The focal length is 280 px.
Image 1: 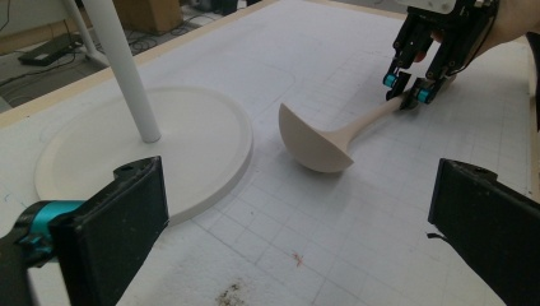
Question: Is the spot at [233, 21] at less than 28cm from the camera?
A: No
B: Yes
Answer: A

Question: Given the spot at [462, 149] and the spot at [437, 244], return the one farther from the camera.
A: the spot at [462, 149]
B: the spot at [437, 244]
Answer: A

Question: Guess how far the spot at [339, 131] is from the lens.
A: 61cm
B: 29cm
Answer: B

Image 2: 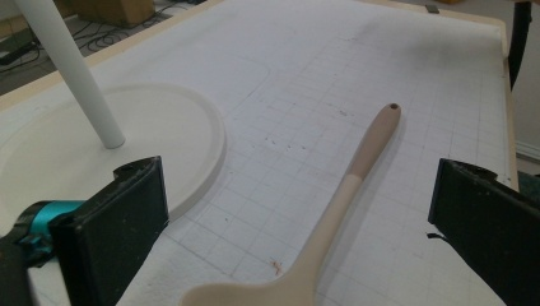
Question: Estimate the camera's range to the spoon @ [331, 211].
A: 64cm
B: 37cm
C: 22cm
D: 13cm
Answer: C

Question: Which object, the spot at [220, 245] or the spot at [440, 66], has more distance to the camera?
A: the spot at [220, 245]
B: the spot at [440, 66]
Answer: B

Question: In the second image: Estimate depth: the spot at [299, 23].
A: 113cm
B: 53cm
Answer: B

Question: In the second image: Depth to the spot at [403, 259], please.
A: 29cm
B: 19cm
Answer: B

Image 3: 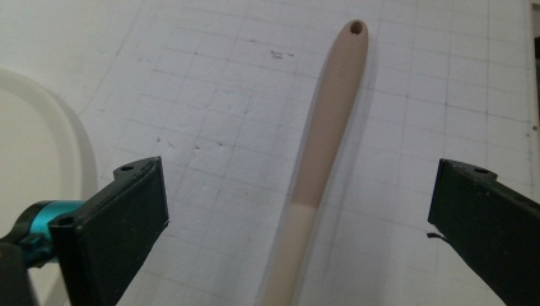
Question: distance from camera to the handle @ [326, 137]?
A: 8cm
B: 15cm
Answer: B

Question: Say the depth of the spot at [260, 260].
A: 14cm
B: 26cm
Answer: A

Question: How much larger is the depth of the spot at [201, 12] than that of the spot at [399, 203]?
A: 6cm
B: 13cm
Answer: A

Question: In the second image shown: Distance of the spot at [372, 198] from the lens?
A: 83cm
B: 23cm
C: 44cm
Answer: B

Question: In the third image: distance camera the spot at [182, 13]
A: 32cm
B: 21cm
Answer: B

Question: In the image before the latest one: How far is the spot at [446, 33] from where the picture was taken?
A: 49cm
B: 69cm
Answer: A

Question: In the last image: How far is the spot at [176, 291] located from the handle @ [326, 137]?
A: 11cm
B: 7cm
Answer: A

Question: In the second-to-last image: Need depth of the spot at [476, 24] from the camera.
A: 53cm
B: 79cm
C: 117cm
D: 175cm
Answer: A

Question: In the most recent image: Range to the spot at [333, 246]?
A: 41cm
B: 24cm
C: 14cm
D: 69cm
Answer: C

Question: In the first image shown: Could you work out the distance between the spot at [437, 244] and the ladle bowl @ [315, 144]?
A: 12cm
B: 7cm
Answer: A

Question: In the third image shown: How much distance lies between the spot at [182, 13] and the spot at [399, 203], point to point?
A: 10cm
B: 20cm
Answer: B

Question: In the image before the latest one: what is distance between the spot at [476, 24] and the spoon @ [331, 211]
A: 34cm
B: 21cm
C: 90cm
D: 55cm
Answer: D

